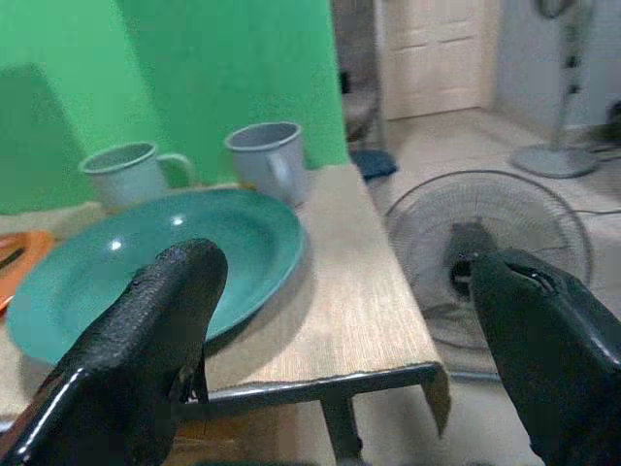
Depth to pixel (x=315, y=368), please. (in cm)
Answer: 24.4
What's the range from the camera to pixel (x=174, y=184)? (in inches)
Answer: 19.3
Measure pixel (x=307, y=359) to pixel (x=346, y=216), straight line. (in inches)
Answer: 7.4
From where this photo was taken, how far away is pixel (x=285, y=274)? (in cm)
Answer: 27.4
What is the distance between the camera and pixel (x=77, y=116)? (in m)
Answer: 0.468
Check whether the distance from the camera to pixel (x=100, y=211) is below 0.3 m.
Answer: No.
